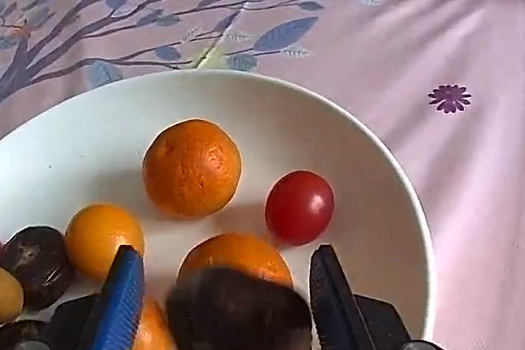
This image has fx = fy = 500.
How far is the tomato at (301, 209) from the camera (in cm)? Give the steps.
Real span ≈ 2.8 cm
Edge pixels: (271, 191), (327, 224)
Apparent span = √((327 − 271)² + (224 − 191)²) = 65 px
Depth = focal length × real span / apparent span = 500 × 2.8 / 65 = 21.5 cm
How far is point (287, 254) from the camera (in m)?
0.221
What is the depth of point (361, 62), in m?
0.321
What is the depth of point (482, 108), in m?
0.265
